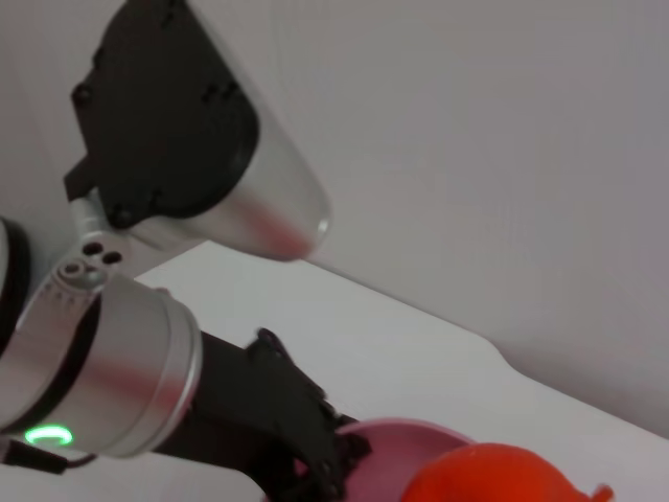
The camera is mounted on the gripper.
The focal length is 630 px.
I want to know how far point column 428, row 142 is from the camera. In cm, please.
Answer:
53.2 cm
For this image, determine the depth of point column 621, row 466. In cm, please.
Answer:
48.0 cm
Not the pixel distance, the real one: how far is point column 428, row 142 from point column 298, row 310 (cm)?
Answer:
23.4 cm
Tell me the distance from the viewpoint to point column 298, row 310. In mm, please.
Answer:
665 mm
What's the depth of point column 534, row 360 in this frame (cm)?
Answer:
57.9 cm
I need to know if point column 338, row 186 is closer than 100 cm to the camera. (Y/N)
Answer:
Y
